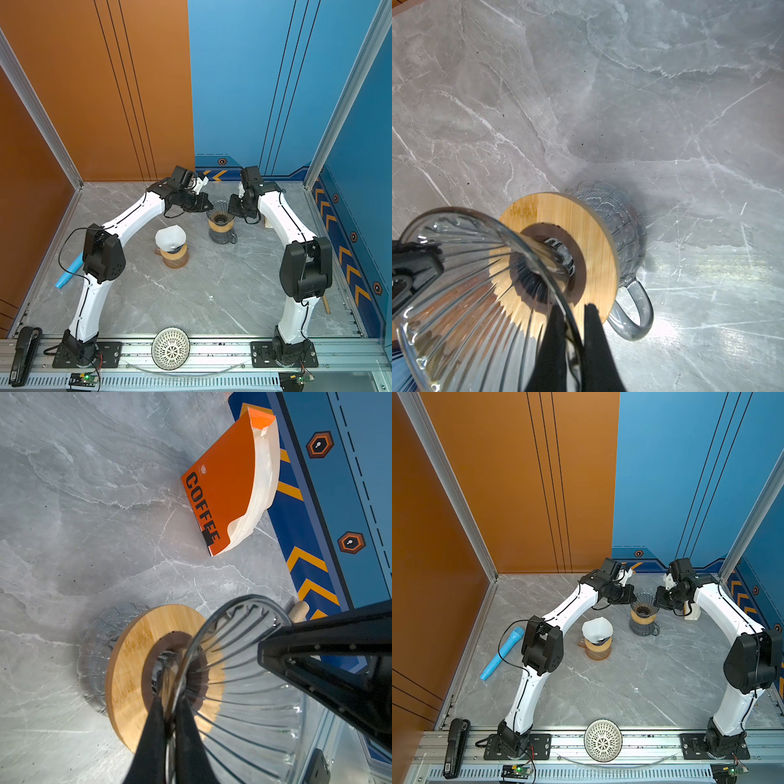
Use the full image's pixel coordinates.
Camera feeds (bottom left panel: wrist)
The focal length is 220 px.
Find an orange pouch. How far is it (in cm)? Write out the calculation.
Position in the image: (224, 487)
Opposite edges: (206, 451), (269, 507)
Size in pixels = sqrt((269 - 206)^2 + (507 - 451)^2) = 84 px
True size ≈ 10.9 cm
Distance = focal length * true size / size in pixels = 220 * 10.9 / 84 = 28.5 cm
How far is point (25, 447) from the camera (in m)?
0.221
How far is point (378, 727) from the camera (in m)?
0.110
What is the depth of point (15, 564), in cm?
20.2
